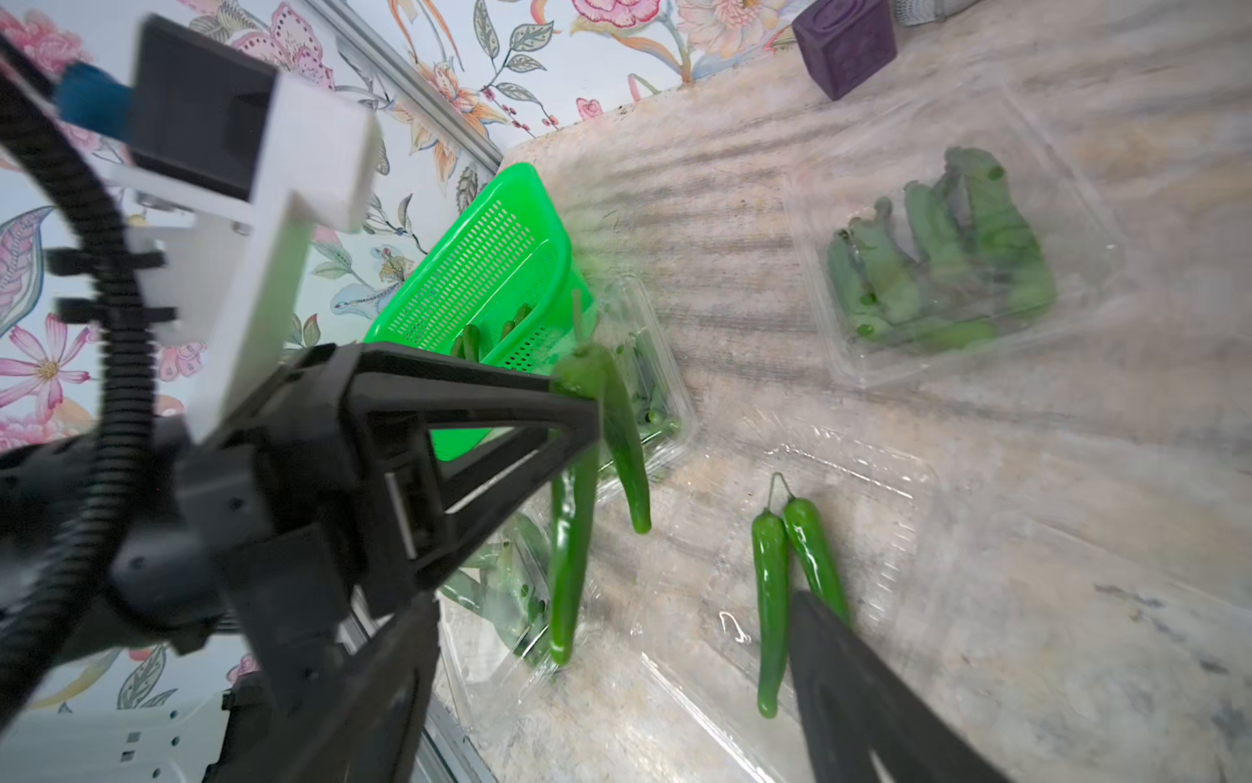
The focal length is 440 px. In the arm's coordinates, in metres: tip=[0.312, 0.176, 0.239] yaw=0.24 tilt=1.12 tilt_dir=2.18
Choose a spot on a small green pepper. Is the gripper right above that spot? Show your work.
Small green pepper: pixel (767, 526)
Spot straight below the gripper: (848, 645)
Offset right in the picture ≈ -0.024 m
Offset up in the picture ≈ 0.059 m
Picture right, in the arm's axes = (cos(yaw), sin(yaw)) = (cos(0.24), sin(0.24)) = (0.971, 0.238)
Picture up, in the arm's axes = (-sin(yaw), cos(yaw)) = (-0.238, 0.971)
Move = offset right × picture right + offset up × picture up = -0.024 × (0.971, 0.238) + 0.059 × (-0.238, 0.971) = (-0.037, 0.052) m
Target = tip + move = (0.312, 0.176) + (-0.037, 0.052) = (0.275, 0.228) m
Length of the move = √((-0.037)² + 0.052²) = 0.064 m
Lined up (within 0.02 m)? 0.064 ≥ 0.02, so no
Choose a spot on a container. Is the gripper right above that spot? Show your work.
Container: pixel (1011, 278)
Spot straight below the gripper: (848, 645)
Offset right in the picture ≈ 0.131 m
Offset up in the picture ≈ 0.161 m
Picture right, in the arm's axes = (cos(yaw), sin(yaw)) = (cos(0.24), sin(0.24)) = (0.971, 0.238)
Picture up, in the arm's axes = (-sin(yaw), cos(yaw)) = (-0.238, 0.971)
Move = offset right × picture right + offset up × picture up = 0.131 × (0.971, 0.238) + 0.161 × (-0.238, 0.971) = (0.089, 0.188) m
Target = tip + move = (0.312, 0.176) + (0.089, 0.188) = (0.401, 0.364) m
Length of the move = √(0.089² + 0.188²) = 0.208 m
Lined up (within 0.02 m)? 0.208 ≥ 0.02, so no
